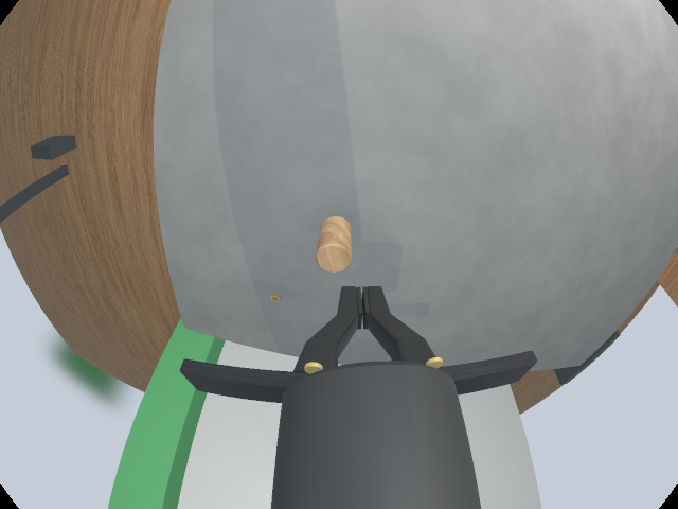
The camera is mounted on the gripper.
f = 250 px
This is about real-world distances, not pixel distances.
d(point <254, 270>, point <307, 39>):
21.4 centimetres
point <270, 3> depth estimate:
11.1 centimetres
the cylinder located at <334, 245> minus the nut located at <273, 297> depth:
-9.3 centimetres
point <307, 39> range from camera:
13.0 centimetres
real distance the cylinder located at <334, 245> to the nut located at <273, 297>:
12.7 centimetres
